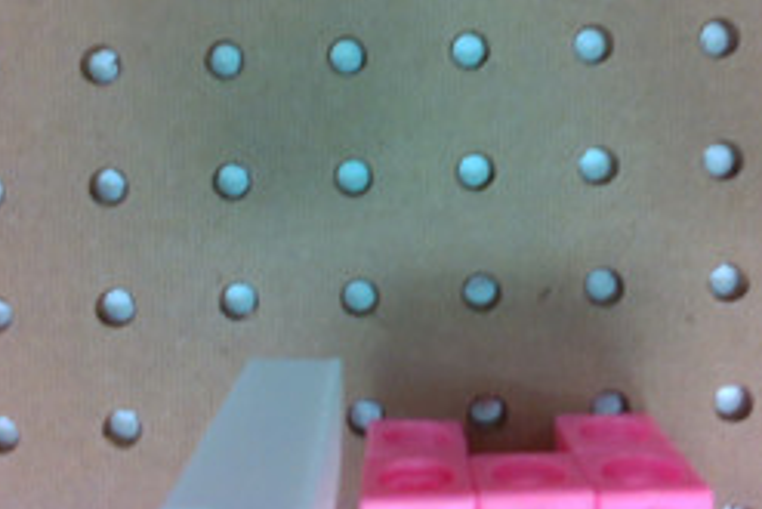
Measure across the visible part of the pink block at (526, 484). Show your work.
Actual size: about 1.9 cm
Edge pixels: (476, 484), (590, 484)
Apparent size = 590 - 476 = 114 px
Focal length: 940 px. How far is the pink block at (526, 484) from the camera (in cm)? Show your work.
Distance = focal length * actual size / apparent size = 940 * 1.9 / 114 = 15.7 cm
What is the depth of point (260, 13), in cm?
19.4
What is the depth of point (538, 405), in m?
0.197
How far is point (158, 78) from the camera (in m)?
0.195
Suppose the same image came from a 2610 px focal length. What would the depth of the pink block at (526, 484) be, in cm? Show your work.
Distance = focal length * actual size / apparent size = 2610 * 1.9 / 114 = 43.5 cm
